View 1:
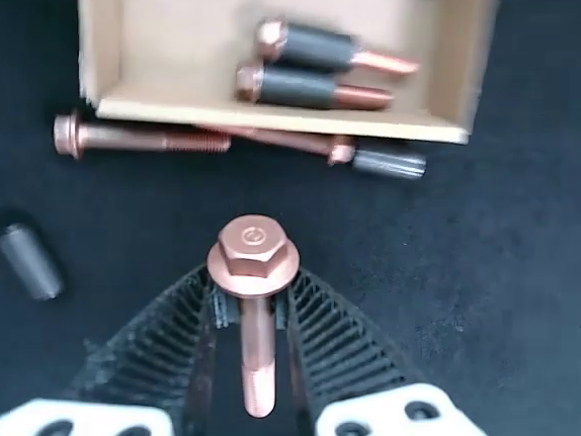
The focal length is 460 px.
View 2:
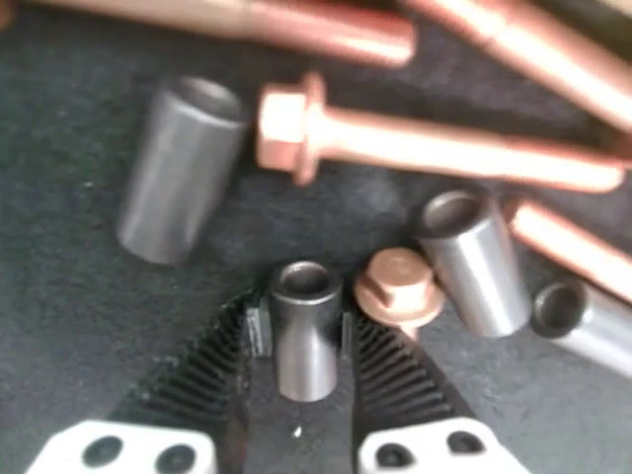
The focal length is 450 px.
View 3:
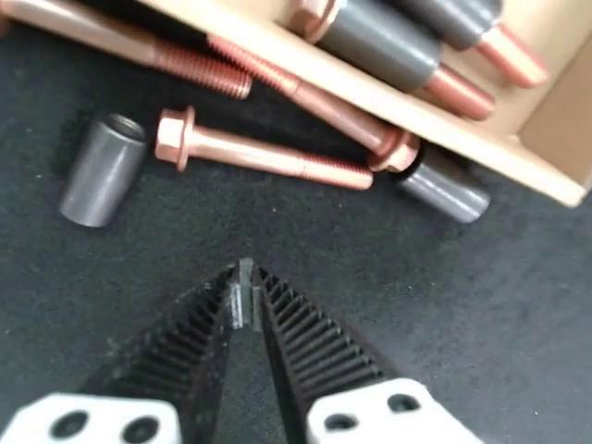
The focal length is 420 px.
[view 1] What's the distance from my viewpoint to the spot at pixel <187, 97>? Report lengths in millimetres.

Roughly 196 mm

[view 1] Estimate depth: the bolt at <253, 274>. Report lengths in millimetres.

Roughly 116 mm

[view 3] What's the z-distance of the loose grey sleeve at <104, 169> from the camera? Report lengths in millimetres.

Roughly 122 mm

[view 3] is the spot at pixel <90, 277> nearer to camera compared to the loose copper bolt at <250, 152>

No

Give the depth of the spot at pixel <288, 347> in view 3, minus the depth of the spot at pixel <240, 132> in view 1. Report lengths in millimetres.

-112 mm

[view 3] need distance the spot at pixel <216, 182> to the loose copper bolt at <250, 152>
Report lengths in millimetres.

Roughly 18 mm

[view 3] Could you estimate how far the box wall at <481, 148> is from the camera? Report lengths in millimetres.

Roughly 118 mm

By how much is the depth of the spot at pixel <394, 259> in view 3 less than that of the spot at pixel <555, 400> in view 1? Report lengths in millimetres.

128 mm

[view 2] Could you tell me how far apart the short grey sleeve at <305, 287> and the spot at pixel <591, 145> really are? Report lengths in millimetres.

Roughly 70 mm

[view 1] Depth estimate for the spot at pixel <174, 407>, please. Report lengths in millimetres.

Roughly 81 mm

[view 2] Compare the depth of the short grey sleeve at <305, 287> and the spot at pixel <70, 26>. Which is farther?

The short grey sleeve at <305, 287>

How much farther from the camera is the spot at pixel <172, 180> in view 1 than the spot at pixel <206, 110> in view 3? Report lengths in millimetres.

84 mm

